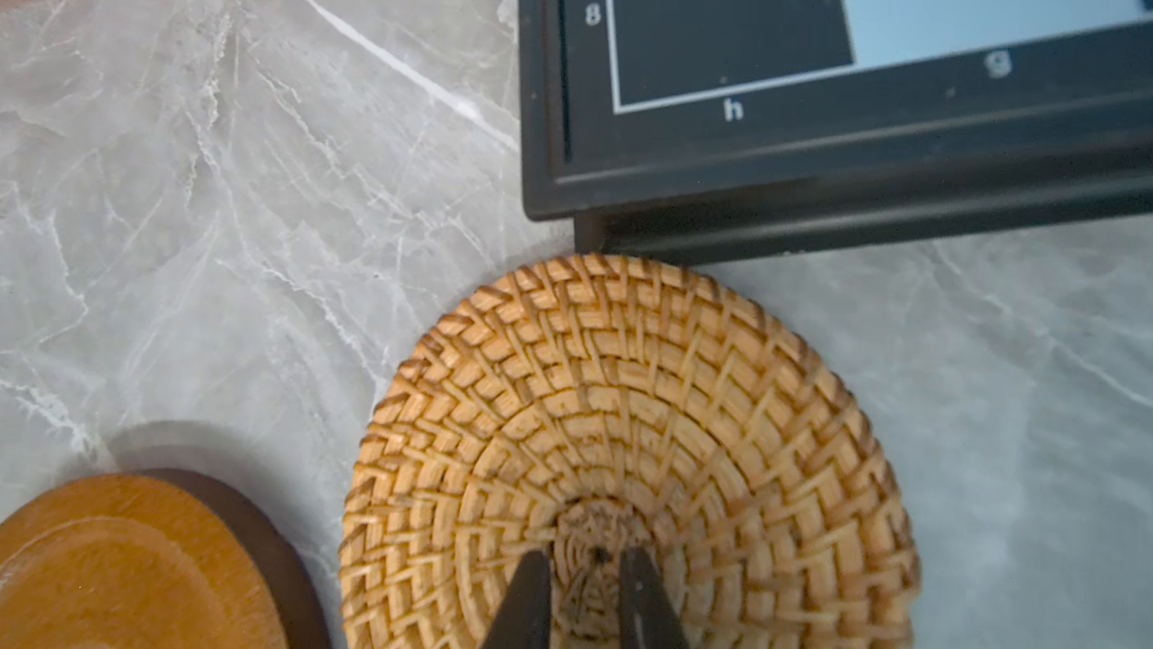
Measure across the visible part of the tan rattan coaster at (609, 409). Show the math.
Real span ≈ 10.7 cm
Opposite edges: (346, 512), (904, 512)
Span in pixels = 904 − 346 = 558 px
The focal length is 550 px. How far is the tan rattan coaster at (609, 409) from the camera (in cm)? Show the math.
Distance from the camera = focal length × real span / span in pixels = 550 × 10.7 / 558 = 10.5 cm
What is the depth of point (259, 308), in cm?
14.1
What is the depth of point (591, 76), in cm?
9.1
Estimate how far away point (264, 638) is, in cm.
11.0
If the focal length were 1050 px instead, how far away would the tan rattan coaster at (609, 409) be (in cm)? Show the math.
Distance from the camera = focal length × real span / span in pixels = 1050 × 10.7 / 558 = 20.1 cm
